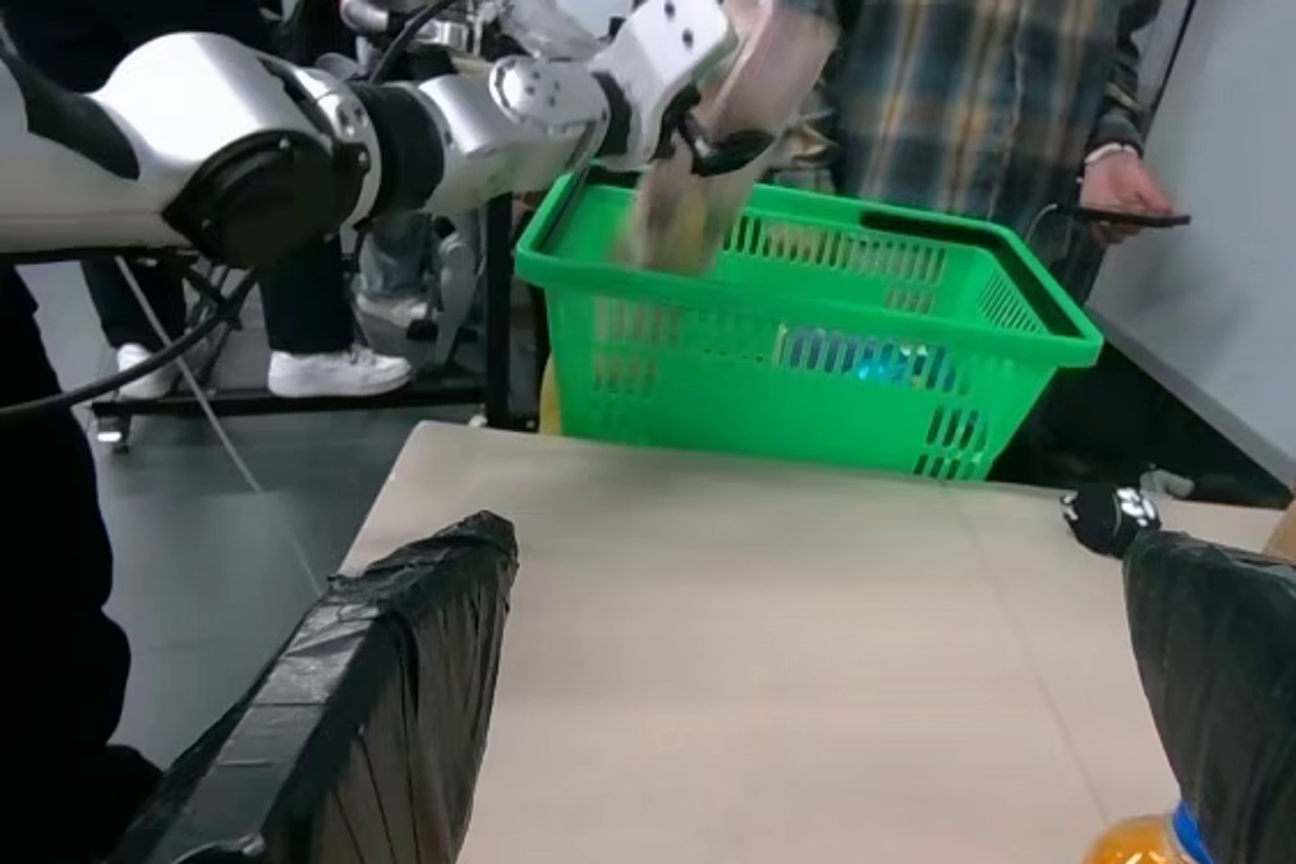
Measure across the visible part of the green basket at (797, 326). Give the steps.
Actual size ≈ 36.8 cm
Edge pixels: (547, 298), (1095, 360)
Apparent size = √((1095 − 547)² + (360 − 298)²) = 551 px
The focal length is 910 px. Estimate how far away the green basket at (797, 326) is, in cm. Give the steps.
Depth = focal length × actual size / apparent size = 910 × 36.8 / 551 = 60.8 cm
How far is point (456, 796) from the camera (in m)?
0.081
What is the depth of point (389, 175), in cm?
38.8
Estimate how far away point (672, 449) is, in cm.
64.8
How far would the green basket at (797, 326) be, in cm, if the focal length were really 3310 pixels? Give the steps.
Depth = focal length × actual size / apparent size = 3310 × 36.8 / 551 = 221.1 cm
